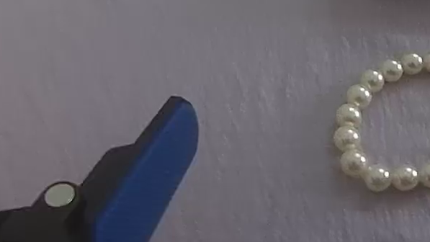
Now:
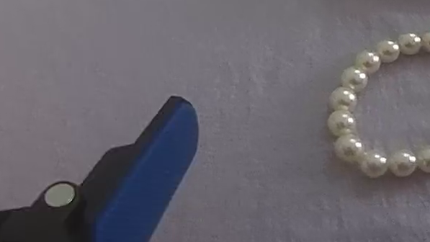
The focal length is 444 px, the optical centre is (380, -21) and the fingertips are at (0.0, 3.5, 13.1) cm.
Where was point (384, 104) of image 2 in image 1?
[387, 121]
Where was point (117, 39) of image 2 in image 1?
[126, 50]
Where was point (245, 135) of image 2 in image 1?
[255, 149]
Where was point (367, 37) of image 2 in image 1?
[372, 57]
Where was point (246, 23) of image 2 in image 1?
[255, 39]
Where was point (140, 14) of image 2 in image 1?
[149, 26]
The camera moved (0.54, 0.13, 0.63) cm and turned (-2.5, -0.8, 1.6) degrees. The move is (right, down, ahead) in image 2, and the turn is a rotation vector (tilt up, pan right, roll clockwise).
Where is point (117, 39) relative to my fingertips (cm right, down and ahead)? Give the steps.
In image 1: (126, 50)
Lens distortion: too large to triangulate
Estimated depth ≈ 16.9 cm
Right of the camera ≈ -11.5 cm
Down from the camera ≈ 2.7 cm
Offset = (right, down, depth) - fingertips = (-11.5, 2.7, 16.9) - (0.0, 3.5, 13.1) = (-11.5, -0.8, 3.8) cm
Between the fingers? no
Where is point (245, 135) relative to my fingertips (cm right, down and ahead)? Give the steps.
In image 1: (255, 149)
Lens distortion: noticeable, but triangulation still works here
Corrected for the turn = (255, 149) rotated by (2.5, 0.8, -1.6) degrees = (268, 130)
Disparity in x = 268 - 245 = 23 px
Pixels from centre = 268 - 380 = -112 px
Depth = (focal length × move right - pixels from centre × move ahead) / disparity = (444 × 0.54 - (-112) × 0.63) / 23 = (239.76 - (-70.56)) / 23 = 310.32 / 23 = 13.5 cm
Right of the camera ≈ -4.5 cm
Down from the camera ≈ 5.1 cm
Offset = (right, down, depth) - fingertips = (-4.5, 5.1, 13.5) - (0.0, 3.5, 13.1) = (-4.5, 1.6, 0.4) cm
Between the fingers? maybe
